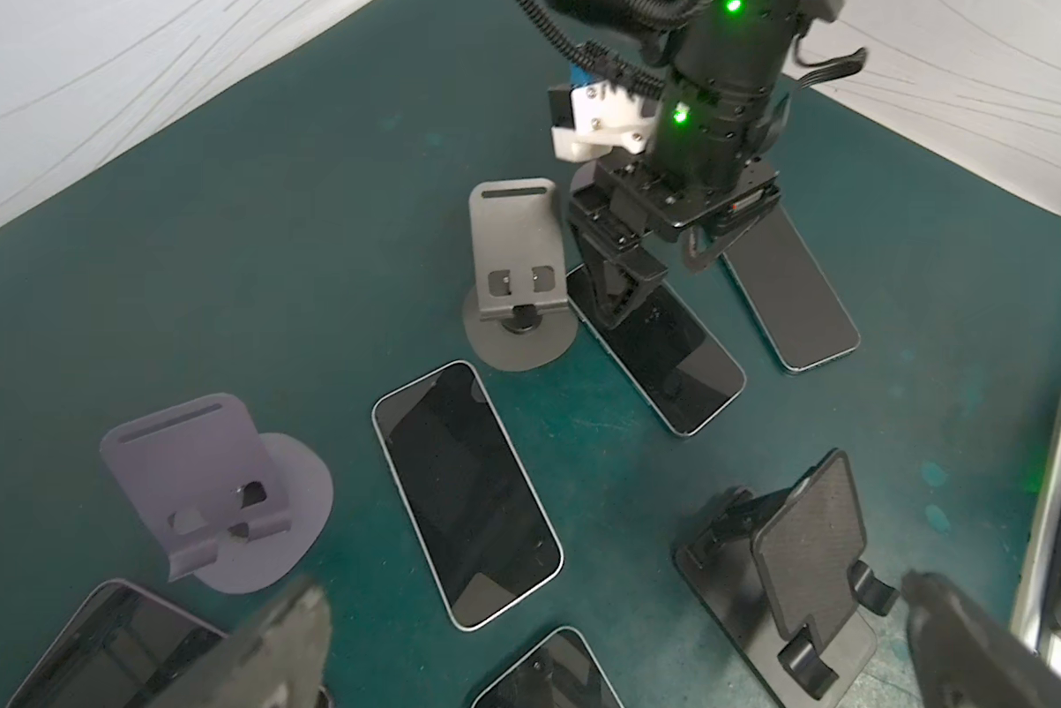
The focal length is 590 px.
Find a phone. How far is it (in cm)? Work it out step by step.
Position in the image: (475, 510)
Endpoints: (414, 380), (515, 603)
Apparent span = √((515 - 414)² + (603 - 380)²) = 245 px
Actual span ≈ 15.0 cm
Distance = focal length × actual span / apparent span = 590 × 15.0 / 245 = 36.1 cm
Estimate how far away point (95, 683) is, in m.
0.31
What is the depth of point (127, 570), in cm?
33.5
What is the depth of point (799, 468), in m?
0.41
